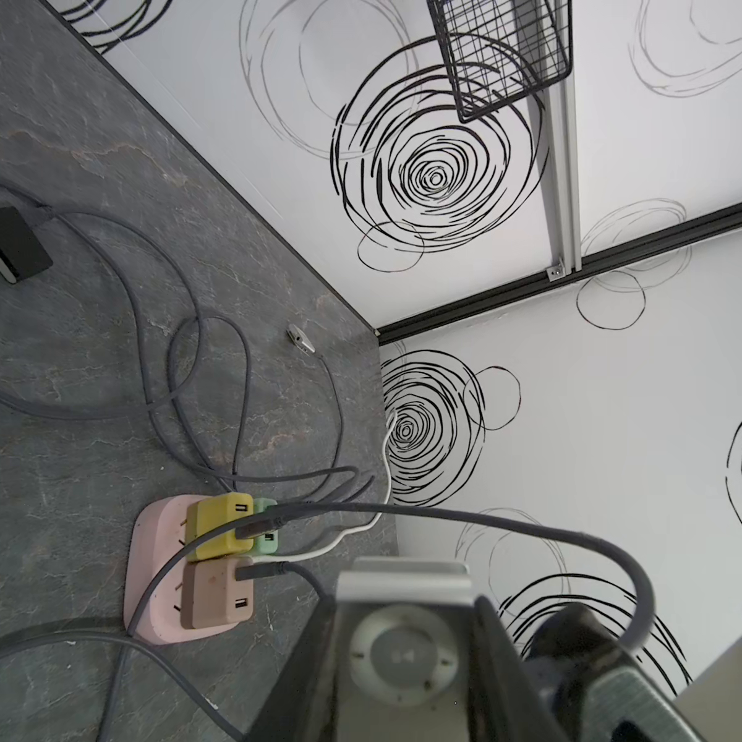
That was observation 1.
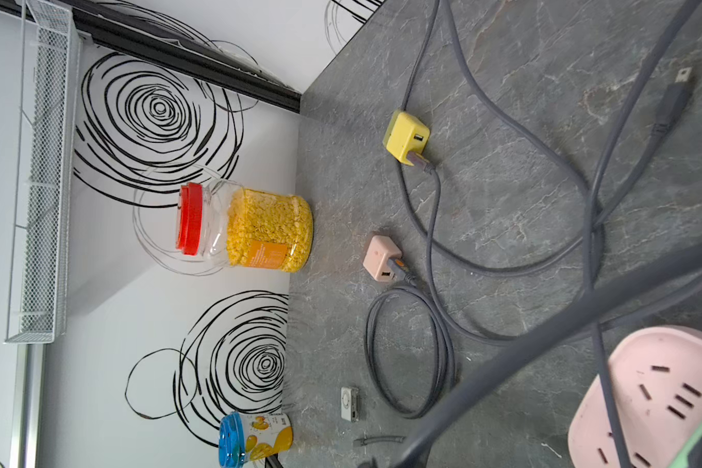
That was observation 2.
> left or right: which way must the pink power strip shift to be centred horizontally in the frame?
left
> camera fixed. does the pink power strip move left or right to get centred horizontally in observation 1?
right
